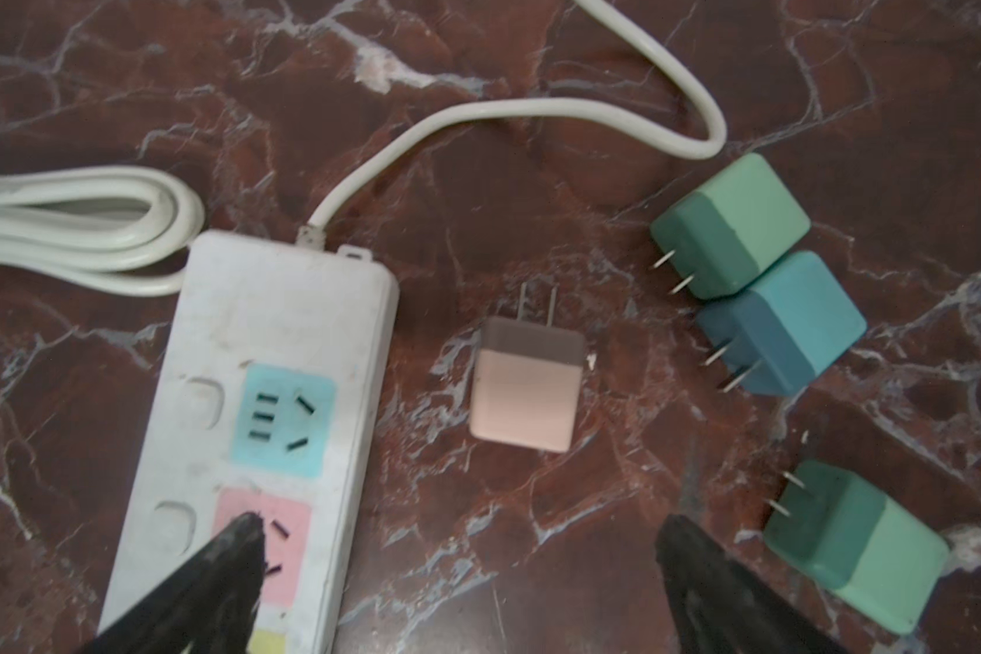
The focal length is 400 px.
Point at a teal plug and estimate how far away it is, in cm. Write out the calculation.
Position in the image: (842, 533)
Edges: (825, 588), (886, 495)
Size in the image = sqrt((886 - 825)^2 + (588 - 495)^2) = 111 px
Actual size ≈ 4.1 cm
Distance = focal length * actual size / size in the image = 400 * 4.1 / 111 = 14.8 cm
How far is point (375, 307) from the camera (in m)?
0.151
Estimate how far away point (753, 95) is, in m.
0.197
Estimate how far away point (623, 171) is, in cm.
19.1
